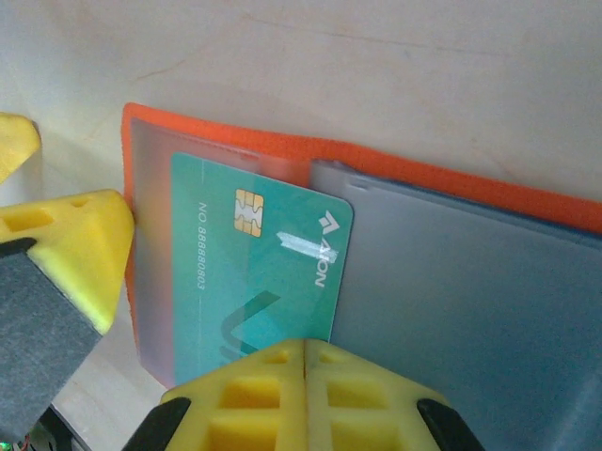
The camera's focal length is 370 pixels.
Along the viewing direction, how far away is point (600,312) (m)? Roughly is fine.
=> 0.06 m
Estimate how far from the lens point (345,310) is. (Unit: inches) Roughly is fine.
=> 4 in
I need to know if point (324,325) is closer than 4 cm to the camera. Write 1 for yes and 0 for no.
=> 0
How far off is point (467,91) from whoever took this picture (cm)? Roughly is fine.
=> 7 cm
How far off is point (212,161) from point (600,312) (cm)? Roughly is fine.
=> 9 cm
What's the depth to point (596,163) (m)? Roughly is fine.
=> 0.06 m
